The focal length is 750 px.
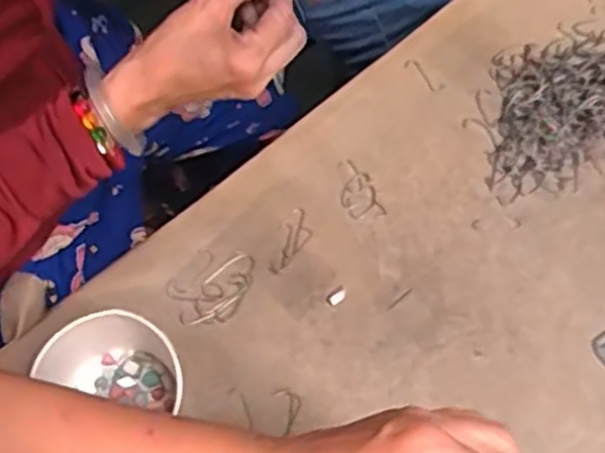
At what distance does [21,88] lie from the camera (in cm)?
53.4

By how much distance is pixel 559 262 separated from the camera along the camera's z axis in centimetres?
58.0

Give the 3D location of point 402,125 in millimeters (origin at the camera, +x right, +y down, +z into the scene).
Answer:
(82, -83, 625)

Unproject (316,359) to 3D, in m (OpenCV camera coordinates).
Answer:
(0.010, 0.097, 0.540)

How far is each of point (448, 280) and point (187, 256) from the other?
0.200 m

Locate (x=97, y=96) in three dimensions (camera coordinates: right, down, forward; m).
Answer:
(-0.130, -0.082, 0.472)

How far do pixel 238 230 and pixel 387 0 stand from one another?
1.142ft

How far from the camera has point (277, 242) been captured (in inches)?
22.53

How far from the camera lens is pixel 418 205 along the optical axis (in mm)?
599

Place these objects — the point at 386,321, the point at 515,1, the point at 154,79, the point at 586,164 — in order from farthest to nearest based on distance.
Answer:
1. the point at 515,1
2. the point at 586,164
3. the point at 386,321
4. the point at 154,79

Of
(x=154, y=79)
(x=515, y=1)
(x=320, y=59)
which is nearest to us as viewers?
(x=154, y=79)

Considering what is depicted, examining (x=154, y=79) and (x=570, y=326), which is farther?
(x=570, y=326)

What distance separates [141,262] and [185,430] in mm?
240

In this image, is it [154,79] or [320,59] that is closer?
[154,79]

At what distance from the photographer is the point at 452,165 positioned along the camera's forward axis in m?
0.613

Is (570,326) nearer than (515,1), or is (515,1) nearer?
(570,326)

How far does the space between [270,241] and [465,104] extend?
20.6cm

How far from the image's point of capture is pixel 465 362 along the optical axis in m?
0.544

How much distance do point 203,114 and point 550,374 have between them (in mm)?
477

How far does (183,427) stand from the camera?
1.126 ft

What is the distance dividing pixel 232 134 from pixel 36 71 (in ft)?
1.243

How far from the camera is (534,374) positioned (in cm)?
54.3

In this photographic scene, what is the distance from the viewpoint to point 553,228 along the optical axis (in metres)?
0.592
